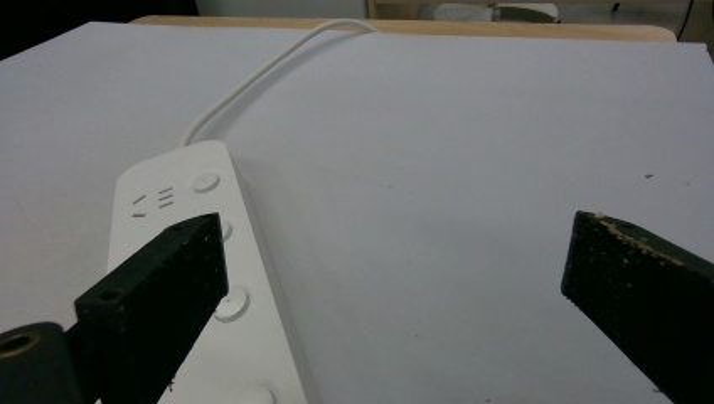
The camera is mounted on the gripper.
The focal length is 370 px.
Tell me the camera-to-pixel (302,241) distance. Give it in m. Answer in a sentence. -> Seen from the camera, pixel (302,241) lies at a depth of 0.201 m.
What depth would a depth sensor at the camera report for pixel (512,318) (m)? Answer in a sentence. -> From the viewpoint of this photo, pixel (512,318) is 0.156 m away.
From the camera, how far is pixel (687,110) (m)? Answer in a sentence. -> The depth of pixel (687,110) is 0.247 m.
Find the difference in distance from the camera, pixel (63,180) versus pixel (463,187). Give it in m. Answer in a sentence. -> The extra depth of pixel (63,180) over pixel (463,187) is 0.058 m.
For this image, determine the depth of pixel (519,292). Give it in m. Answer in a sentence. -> Pixel (519,292) sits 0.165 m from the camera.
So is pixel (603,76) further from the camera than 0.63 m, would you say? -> Nope.
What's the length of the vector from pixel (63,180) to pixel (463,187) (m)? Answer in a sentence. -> A string stretched from pixel (63,180) to pixel (463,187) would measure 0.291 m.
